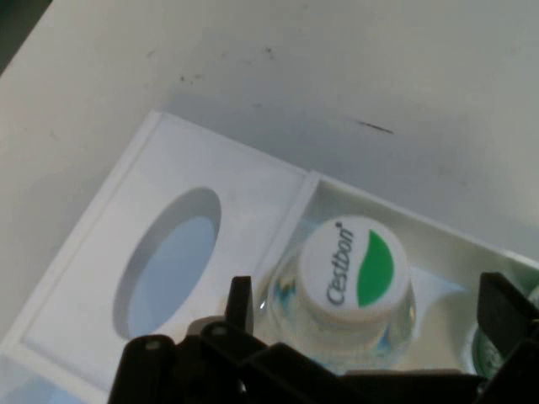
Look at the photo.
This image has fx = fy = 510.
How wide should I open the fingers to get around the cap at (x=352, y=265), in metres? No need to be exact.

0.03 metres

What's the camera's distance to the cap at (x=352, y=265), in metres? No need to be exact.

0.15 metres

